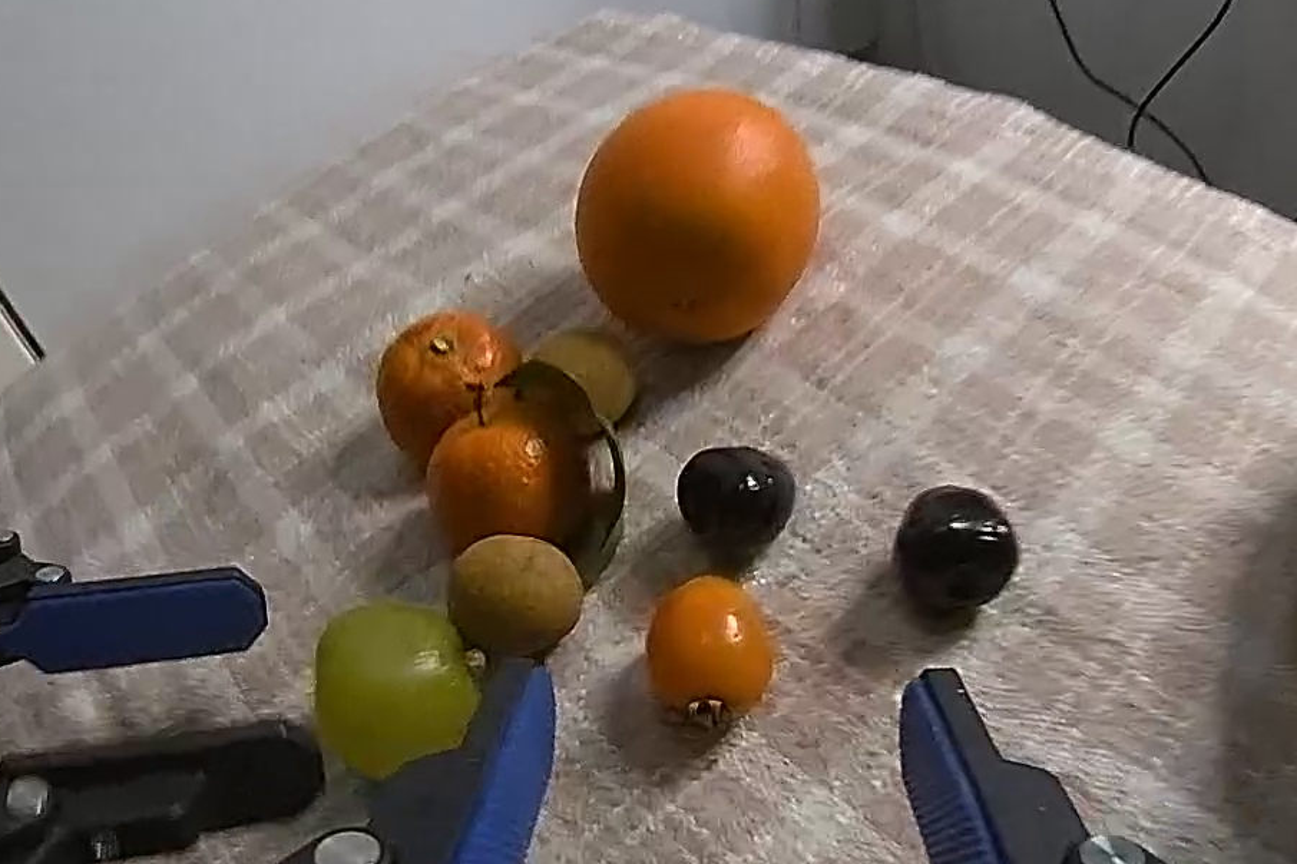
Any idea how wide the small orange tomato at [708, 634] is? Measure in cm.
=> 2.3 cm
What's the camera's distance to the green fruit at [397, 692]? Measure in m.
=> 0.148 m
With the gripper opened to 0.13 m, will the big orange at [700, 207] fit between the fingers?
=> yes
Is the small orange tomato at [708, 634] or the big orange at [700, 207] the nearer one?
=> the small orange tomato
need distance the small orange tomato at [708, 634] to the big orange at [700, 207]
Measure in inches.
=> 4.0 in
